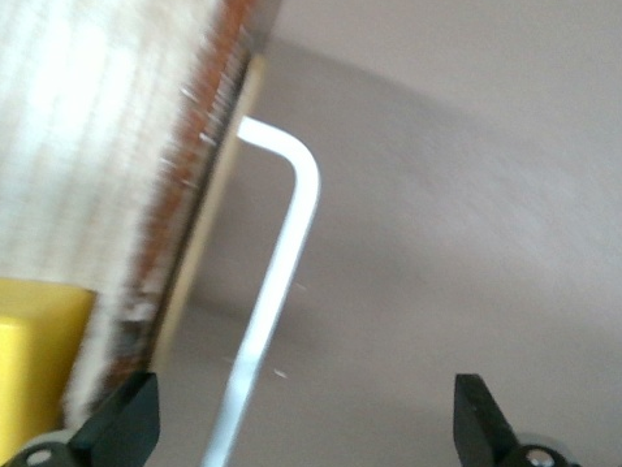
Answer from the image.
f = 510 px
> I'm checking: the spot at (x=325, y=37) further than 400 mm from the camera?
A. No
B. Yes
A. No
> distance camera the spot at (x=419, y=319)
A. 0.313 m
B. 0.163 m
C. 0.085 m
A. 0.313 m
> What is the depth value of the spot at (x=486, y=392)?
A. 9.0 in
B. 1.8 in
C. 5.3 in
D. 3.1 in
C. 5.3 in
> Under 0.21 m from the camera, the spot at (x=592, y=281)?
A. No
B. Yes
A. No
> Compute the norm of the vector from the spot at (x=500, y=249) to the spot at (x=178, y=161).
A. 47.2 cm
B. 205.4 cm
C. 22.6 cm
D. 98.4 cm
C. 22.6 cm
